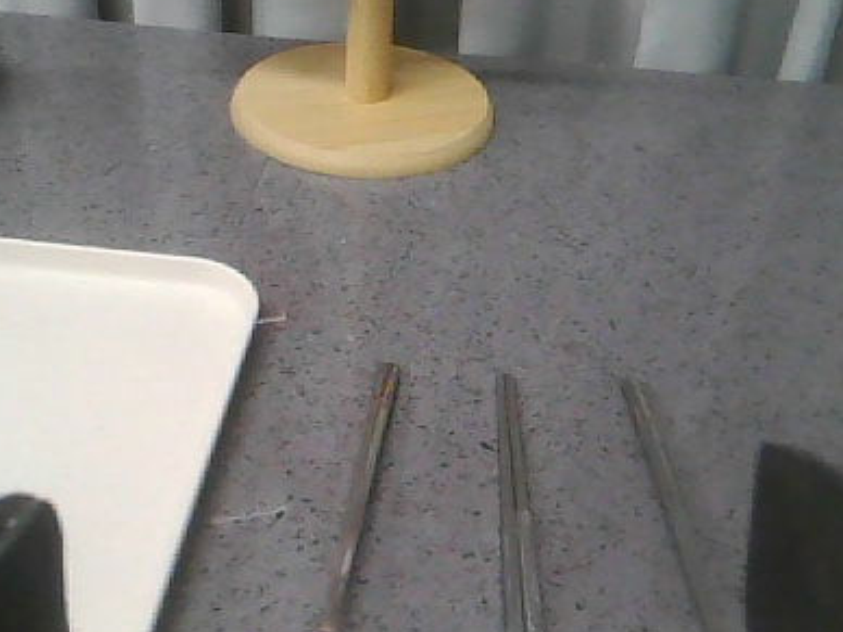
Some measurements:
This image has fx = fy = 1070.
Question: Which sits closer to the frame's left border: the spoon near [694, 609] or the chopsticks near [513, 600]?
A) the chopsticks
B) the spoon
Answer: A

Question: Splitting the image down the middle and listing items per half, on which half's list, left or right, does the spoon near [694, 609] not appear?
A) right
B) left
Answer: B

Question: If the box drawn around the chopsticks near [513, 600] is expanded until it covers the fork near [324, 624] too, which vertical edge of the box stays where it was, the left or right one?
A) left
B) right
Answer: B

